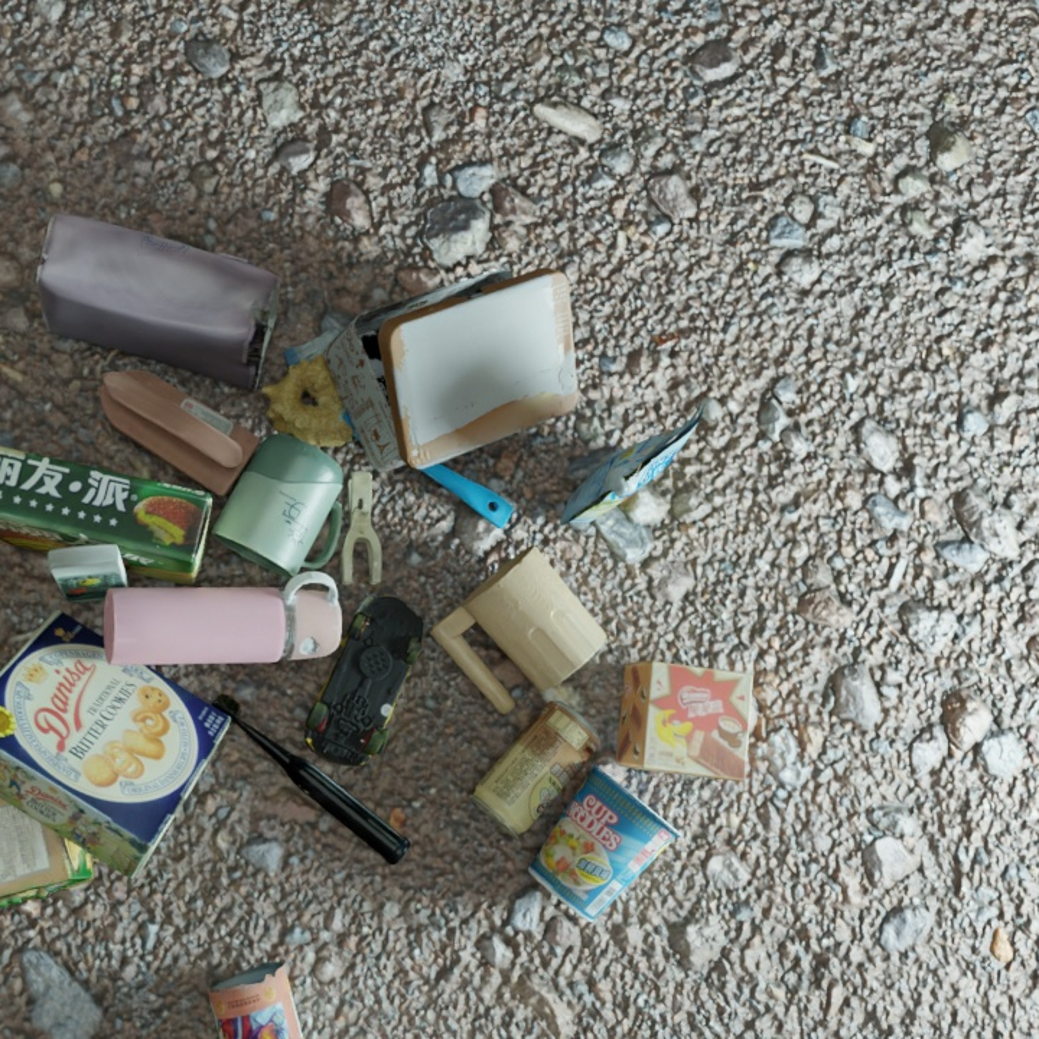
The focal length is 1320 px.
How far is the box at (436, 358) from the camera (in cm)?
113.5
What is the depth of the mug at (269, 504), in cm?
116.7
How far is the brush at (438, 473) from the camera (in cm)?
120.0
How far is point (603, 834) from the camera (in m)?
1.097
